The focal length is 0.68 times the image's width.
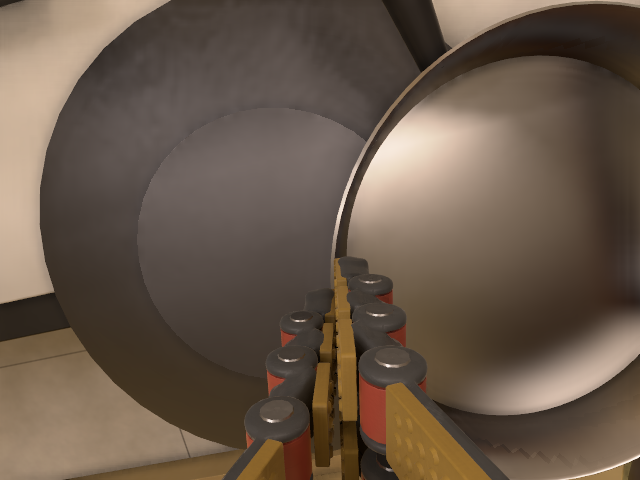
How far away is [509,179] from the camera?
0.25 m

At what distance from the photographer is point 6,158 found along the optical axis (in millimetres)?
275

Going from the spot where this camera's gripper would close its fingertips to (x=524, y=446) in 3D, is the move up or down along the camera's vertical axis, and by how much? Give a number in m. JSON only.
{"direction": "down", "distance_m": 0.087}

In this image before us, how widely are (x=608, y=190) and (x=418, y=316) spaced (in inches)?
5.15

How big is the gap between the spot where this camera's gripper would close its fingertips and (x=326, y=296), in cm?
1.2

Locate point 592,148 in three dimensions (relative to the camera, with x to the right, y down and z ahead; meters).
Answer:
(0.153, -0.051, 0.249)

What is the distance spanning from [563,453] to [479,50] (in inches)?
8.81

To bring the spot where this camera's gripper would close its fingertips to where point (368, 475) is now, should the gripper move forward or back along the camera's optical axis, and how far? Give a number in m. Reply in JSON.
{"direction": "back", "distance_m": 0.066}

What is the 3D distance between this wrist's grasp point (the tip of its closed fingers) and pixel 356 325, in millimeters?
52

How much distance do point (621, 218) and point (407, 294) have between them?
0.437ft

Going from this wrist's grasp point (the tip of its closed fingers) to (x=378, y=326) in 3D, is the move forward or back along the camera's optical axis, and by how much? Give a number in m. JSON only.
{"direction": "back", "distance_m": 0.051}

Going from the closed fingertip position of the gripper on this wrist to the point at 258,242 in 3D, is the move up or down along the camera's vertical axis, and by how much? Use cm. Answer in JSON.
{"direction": "up", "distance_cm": 3.1}

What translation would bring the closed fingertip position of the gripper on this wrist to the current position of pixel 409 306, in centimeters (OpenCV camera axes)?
(4.5, 0.6, 9.0)

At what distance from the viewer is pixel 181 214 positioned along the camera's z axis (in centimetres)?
25.6

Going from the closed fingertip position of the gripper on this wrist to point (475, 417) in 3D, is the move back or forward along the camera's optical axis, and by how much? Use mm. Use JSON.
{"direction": "forward", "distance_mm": 105}

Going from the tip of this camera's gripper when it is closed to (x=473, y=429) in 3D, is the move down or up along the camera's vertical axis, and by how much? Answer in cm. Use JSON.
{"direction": "down", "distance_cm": 7.9}

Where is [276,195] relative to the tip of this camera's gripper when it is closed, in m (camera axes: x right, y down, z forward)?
(-0.031, -0.058, 0.086)

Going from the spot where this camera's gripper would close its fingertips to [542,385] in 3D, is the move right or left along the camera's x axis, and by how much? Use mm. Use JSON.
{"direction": "right", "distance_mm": 132}

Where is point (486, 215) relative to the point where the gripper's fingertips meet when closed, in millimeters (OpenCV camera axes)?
(88, -46, 84)

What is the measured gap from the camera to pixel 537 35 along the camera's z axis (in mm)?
213
